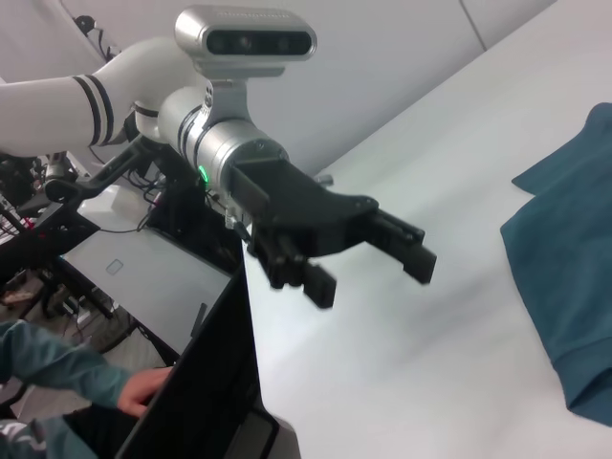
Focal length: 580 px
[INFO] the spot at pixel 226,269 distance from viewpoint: 2056mm
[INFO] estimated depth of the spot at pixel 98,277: 2057mm
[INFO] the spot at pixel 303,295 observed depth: 552mm
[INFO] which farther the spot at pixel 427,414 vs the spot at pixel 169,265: The spot at pixel 169,265
